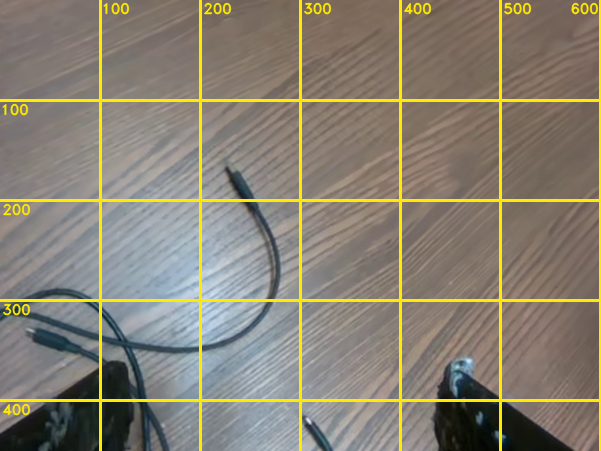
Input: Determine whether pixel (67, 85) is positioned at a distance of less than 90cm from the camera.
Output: Yes.
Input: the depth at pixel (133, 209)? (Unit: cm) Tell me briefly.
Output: It's 39.8cm away.
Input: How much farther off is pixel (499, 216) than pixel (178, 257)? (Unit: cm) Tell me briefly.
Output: About 10.2cm.
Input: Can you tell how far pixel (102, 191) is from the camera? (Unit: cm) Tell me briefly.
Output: It's about 39.5cm away.
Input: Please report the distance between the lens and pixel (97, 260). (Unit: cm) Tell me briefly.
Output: It's 37.9cm away.
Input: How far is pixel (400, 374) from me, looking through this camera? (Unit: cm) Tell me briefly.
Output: Approximately 42.5cm.
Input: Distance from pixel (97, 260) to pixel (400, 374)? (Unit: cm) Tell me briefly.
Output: Somewhere around 27.8cm.
